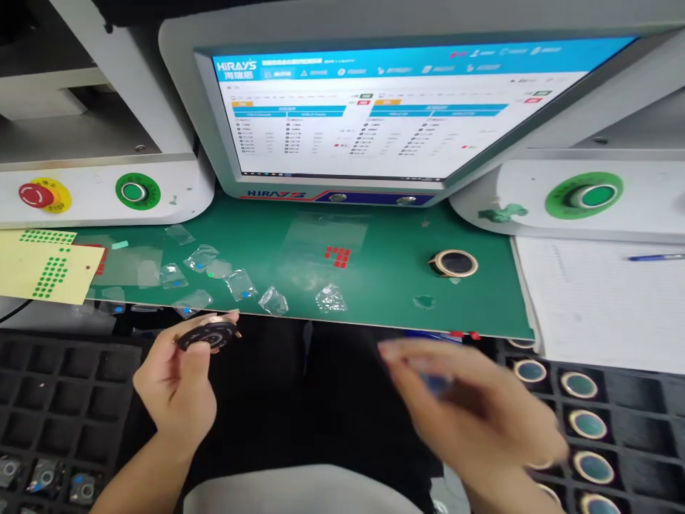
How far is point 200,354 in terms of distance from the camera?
134 mm

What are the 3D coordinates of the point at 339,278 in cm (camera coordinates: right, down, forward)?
(-0.6, 3.6, 31.1)

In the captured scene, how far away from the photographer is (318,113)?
184 millimetres

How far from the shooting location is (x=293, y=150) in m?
0.220

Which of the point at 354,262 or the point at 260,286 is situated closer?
the point at 260,286

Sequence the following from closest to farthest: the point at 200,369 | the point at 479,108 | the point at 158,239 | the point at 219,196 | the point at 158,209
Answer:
the point at 200,369, the point at 479,108, the point at 158,209, the point at 158,239, the point at 219,196

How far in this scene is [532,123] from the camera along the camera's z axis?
0.225 meters

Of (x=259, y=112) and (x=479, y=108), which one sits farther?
(x=479, y=108)

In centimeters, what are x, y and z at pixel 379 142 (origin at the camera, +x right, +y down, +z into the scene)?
(2.8, -13.2, 22.6)

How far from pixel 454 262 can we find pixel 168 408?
345 mm

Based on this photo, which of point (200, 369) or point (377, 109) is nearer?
point (200, 369)

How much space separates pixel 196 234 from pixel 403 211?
11.36 inches

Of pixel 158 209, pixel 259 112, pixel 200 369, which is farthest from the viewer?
pixel 158 209

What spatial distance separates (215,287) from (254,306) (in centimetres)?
6.1

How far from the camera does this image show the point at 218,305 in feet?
0.840

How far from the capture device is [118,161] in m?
0.189

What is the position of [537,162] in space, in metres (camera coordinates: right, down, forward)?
(0.175, -0.124, 0.317)

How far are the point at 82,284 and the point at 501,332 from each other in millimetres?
532

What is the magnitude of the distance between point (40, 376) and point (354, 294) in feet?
1.795

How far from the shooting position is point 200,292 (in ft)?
0.830

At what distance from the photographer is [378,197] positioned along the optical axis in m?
0.321

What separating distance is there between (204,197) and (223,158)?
90 mm

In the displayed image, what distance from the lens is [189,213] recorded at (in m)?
0.259
